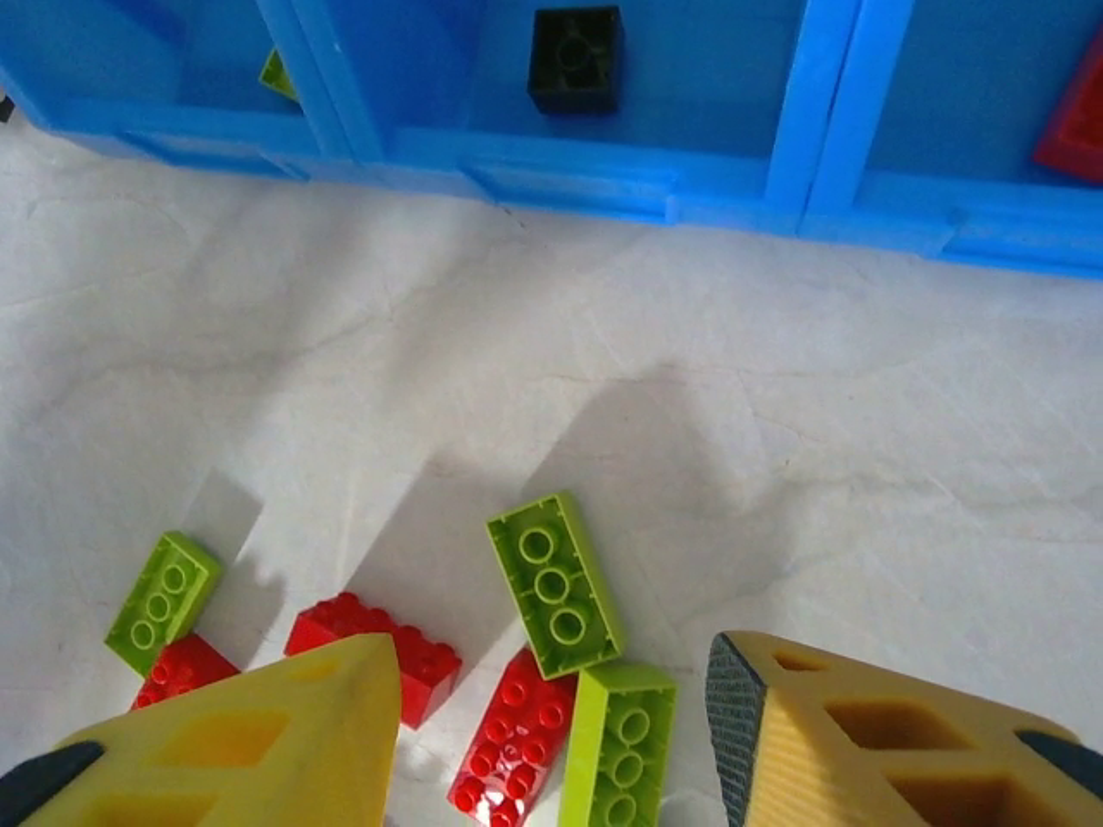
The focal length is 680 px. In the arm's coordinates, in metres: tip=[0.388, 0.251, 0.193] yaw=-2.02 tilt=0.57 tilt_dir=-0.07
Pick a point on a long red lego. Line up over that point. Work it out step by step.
Long red lego: pixel (519, 741)
Where the gripper would land: (656, 535)
Error right in the picture ≈ -0.051 m
Error up in the picture ≈ -0.077 m
Picture right, in the arm's axes = (cos(yaw), sin(yaw)) = (cos(-2.02), sin(-2.02)) = (-0.434, -0.901)
Picture up, in the arm's axes = (-sin(yaw), cos(yaw)) = (0.901, -0.434)
Move = error right × picture right + error up × picture up = -0.051 × (-0.434, -0.901) + (-0.077) × (0.901, -0.434) = (-0.047, 0.079) m
Goal = tip + move = (0.388, 0.251) + (-0.047, 0.079) = (0.341, 0.330) m
Distance to move = √((-0.047)² + 0.079²) = 0.092 m
Lined up to begin with (within 0.02 m)? 0.092 ≥ 0.02, so no
